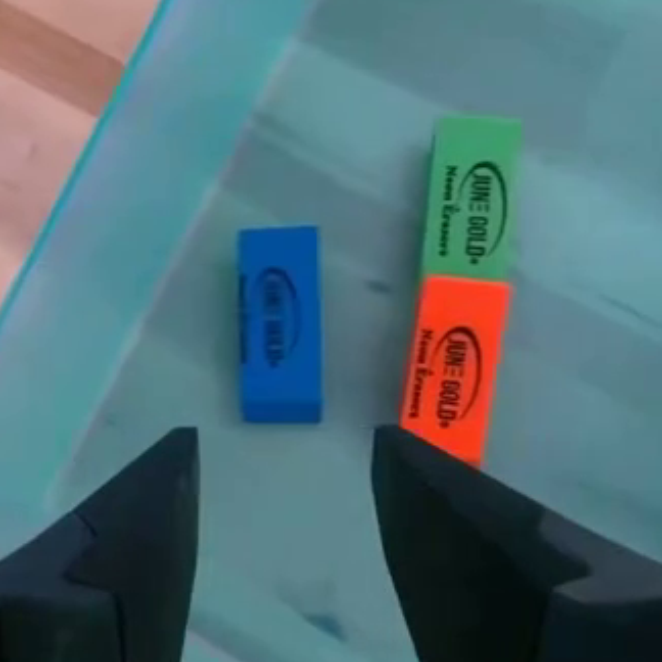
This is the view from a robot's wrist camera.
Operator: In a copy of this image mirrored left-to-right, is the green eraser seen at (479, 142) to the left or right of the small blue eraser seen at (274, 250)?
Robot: left
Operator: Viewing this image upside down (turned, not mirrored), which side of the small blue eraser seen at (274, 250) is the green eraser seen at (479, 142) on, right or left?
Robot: left
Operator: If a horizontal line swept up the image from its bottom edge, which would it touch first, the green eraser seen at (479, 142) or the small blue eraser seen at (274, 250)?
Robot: the small blue eraser
